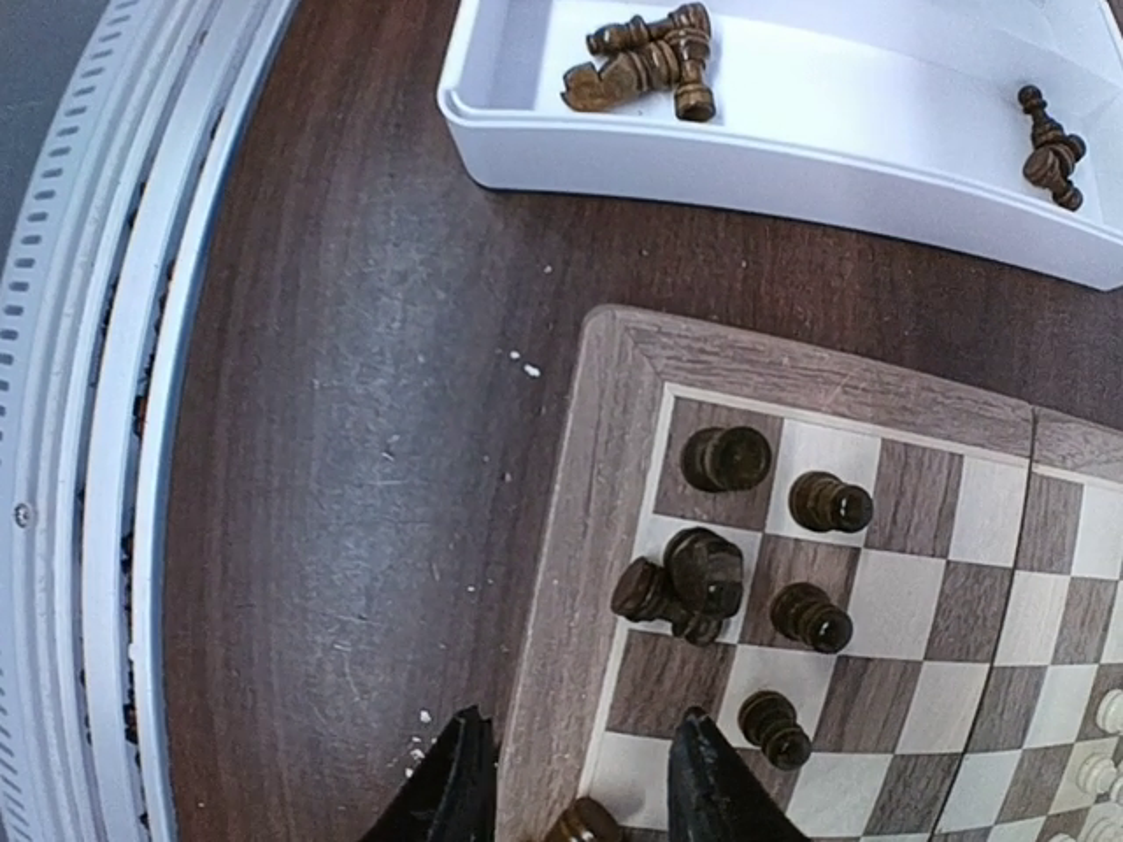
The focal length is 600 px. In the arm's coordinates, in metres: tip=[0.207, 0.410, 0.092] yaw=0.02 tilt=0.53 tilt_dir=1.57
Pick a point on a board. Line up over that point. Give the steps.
Board: pixel (941, 586)
Going straight down, the gripper lands at: (577, 651)
Offset right in the image ≈ 0.105 m
Offset up in the image ≈ 0.009 m
Image right, in the arm's axes = (cos(yaw), sin(yaw)) = (cos(0.02), sin(0.02)) = (1.000, 0.020)
Image up, in the arm's axes = (-sin(yaw), cos(yaw)) = (-0.020, 1.000)
Move = offset right * image right + offset up * image up = 0.105 * (1.000, 0.020) + 0.009 * (-0.020, 1.000) = (0.105, 0.011) m
Goal = tip + move = (0.207, 0.410) + (0.105, 0.011) = (0.312, 0.421) m
Distance to move = sqrt(0.105^2 + 0.011^2) = 0.106 m
Lined up before the move (within 0.02 m)? 0.106 >= 0.02, so no
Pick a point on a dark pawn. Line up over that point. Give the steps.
Dark pawn: pixel (825, 504)
Going straight down, the gripper lands at: (577, 651)
Offset right in the image ≈ 0.058 m
Offset up in the image ≈ 0.037 m
Image right, in the arm's axes = (cos(yaw), sin(yaw)) = (cos(0.02), sin(0.02)) = (1.000, 0.020)
Image up, in the arm's axes = (-sin(yaw), cos(yaw)) = (-0.020, 1.000)
Move = offset right * image right + offset up * image up = 0.058 * (1.000, 0.020) + 0.037 * (-0.020, 1.000) = (0.057, 0.038) m
Goal = tip + move = (0.207, 0.410) + (0.057, 0.038) = (0.264, 0.448) m
Distance to move = sqrt(0.057^2 + 0.038^2) = 0.069 m
Lined up before the move (within 0.02 m)? 0.069 >= 0.02, so no
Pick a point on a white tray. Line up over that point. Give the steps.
White tray: pixel (871, 114)
Going straight down, the gripper lands at: (577, 651)
Offset right in the image ≈ 0.111 m
Offset up in the image ≈ 0.171 m
Image right, in the arm's axes = (cos(yaw), sin(yaw)) = (cos(0.02), sin(0.02)) = (1.000, 0.020)
Image up, in the arm's axes = (-sin(yaw), cos(yaw)) = (-0.020, 1.000)
Move = offset right * image right + offset up * image up = 0.111 * (1.000, 0.020) + 0.171 * (-0.020, 1.000) = (0.108, 0.173) m
Goal = tip + move = (0.207, 0.410) + (0.108, 0.173) = (0.315, 0.583) m
Distance to move = sqrt(0.108^2 + 0.173^2) = 0.204 m
Lined up before the move (within 0.02 m)? 0.204 >= 0.02, so no
